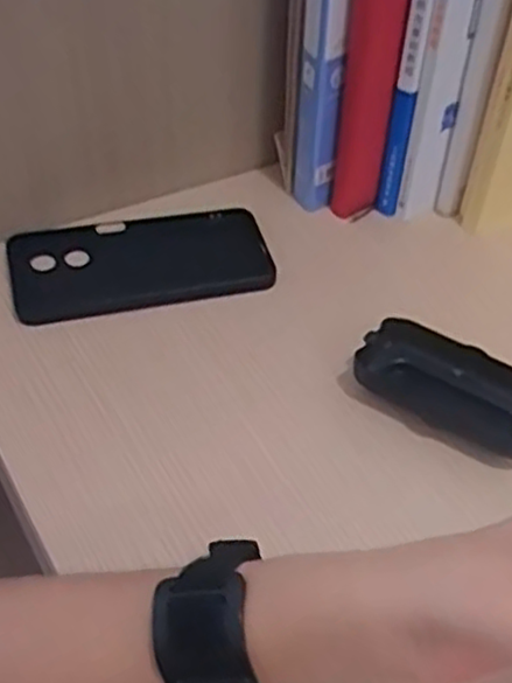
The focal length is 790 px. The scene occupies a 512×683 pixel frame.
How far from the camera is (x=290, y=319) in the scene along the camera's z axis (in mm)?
503

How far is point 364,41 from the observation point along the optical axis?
1.703 feet

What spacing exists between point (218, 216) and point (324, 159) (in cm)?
8.1

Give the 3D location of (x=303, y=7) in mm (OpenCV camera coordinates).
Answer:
(30, -197, 521)

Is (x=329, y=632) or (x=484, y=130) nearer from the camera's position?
(x=329, y=632)

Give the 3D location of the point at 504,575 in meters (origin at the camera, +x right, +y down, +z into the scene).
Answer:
(0.086, 0.080, 0.259)

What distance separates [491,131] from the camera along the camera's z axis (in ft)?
1.748

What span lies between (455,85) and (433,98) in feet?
0.050

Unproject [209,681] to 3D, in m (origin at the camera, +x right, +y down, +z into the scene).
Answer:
(-0.018, 0.130, 0.284)

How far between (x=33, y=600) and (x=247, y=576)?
8.8 cm

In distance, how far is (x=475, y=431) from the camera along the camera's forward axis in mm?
440

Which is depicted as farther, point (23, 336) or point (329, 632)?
point (23, 336)

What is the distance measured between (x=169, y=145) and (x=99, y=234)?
0.272 ft

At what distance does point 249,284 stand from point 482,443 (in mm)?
182

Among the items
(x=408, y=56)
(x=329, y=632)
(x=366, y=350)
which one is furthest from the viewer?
(x=408, y=56)

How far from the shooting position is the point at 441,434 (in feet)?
1.450

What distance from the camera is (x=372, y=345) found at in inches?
18.12

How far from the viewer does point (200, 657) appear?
28.3 cm

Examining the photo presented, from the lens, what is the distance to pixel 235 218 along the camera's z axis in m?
0.562

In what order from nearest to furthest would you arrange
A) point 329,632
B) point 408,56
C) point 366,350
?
point 329,632 < point 366,350 < point 408,56

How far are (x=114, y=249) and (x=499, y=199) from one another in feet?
0.863

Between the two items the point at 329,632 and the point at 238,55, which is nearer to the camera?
the point at 329,632

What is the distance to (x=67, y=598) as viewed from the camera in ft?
0.993
